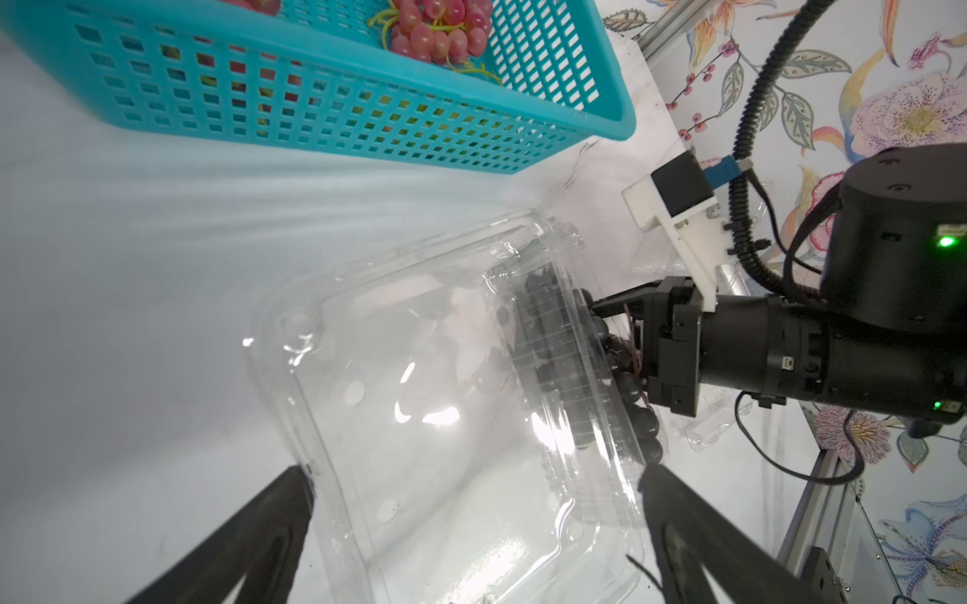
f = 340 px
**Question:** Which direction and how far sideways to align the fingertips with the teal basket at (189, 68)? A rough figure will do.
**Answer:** 117 millimetres to the left

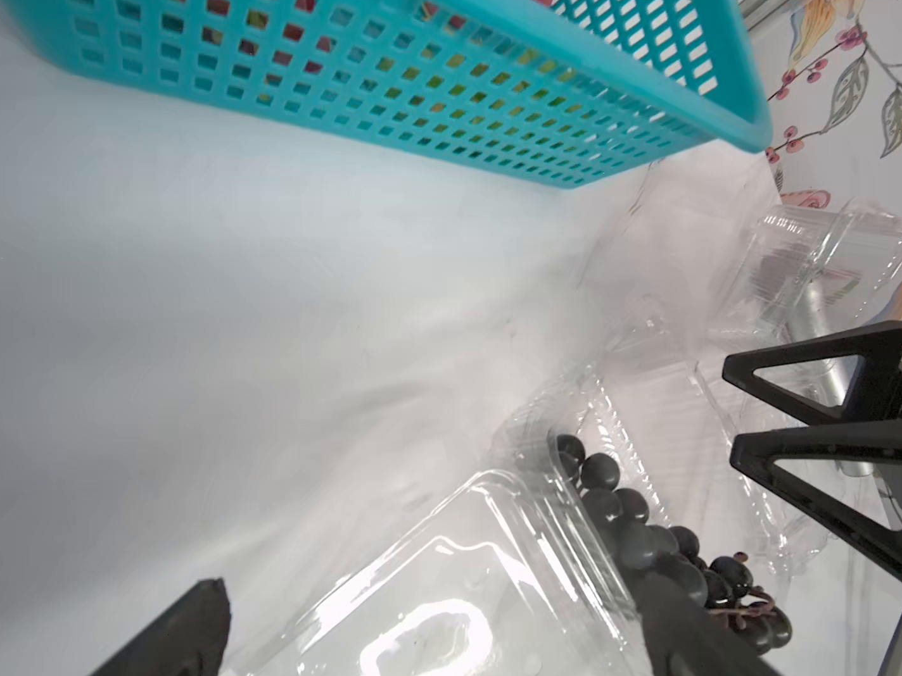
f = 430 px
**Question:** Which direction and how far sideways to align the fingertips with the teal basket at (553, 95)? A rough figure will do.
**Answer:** 48 millimetres to the right

